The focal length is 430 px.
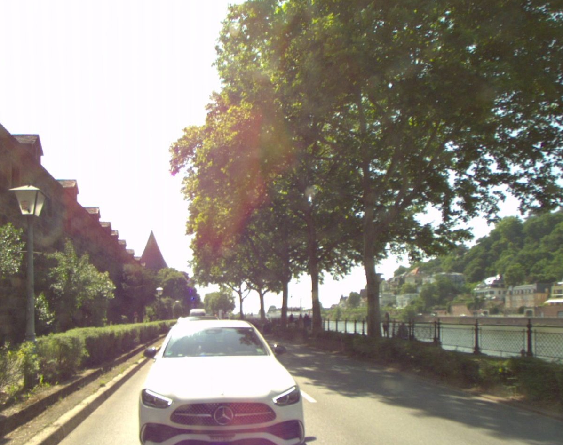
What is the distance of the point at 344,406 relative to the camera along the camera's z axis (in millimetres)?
7540

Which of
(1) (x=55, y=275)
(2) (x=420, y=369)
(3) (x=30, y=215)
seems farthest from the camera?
(1) (x=55, y=275)

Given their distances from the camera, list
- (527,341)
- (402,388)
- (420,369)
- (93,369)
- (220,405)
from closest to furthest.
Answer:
1. (220,405)
2. (93,369)
3. (402,388)
4. (420,369)
5. (527,341)

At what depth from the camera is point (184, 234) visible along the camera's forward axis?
136 feet

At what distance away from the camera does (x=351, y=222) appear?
32619 mm

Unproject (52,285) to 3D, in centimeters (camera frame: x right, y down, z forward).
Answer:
(-1046, 266, 1780)

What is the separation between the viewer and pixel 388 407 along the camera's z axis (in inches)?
304

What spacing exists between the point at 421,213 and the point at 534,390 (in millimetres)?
28090

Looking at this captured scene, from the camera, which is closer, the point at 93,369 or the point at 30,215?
the point at 30,215

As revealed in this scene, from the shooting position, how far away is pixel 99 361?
9501 mm

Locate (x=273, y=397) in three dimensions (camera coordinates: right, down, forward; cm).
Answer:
(-9, 181, 429)

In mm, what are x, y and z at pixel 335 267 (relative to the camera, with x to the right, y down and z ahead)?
(5071, 4842, 46584)

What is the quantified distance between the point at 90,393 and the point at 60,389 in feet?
2.49

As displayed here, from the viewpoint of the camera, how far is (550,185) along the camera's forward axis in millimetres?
21127

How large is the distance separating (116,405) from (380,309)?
50.5 ft

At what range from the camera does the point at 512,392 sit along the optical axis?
340 inches

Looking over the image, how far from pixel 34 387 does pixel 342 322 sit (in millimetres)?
32043

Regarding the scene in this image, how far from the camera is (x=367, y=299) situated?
68.5 feet

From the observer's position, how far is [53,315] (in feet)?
60.2

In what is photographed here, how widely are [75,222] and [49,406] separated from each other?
23.7 meters

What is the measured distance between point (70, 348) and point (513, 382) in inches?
332

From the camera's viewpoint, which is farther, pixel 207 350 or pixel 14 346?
pixel 14 346

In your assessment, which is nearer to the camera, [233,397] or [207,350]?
[233,397]
